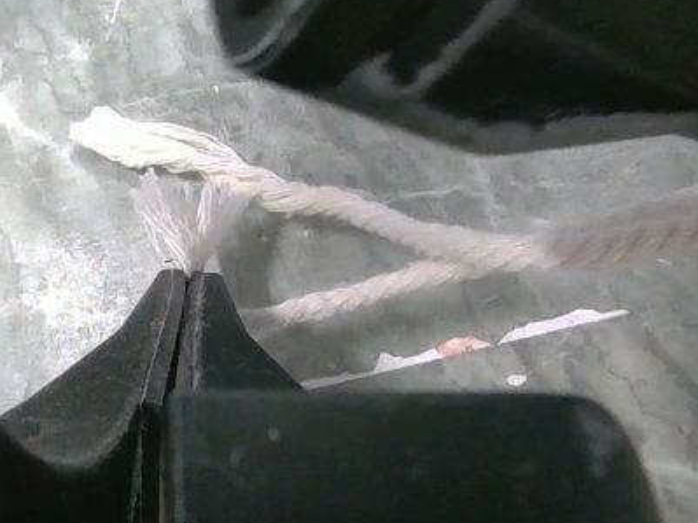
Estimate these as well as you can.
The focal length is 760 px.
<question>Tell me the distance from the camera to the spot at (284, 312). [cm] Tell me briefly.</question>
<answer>It's about 16.5 cm away.</answer>
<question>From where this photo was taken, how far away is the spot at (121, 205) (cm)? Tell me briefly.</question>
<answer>Approximately 17.2 cm.</answer>
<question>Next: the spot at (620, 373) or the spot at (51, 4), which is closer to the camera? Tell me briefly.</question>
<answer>The spot at (620, 373) is closest.</answer>
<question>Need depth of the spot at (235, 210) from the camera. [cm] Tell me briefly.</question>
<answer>That's 16.7 cm.</answer>
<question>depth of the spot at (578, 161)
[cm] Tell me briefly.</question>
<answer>Somewhere near 16.8 cm.</answer>
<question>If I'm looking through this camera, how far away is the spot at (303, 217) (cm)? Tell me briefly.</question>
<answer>I'd estimate 16.9 cm.</answer>
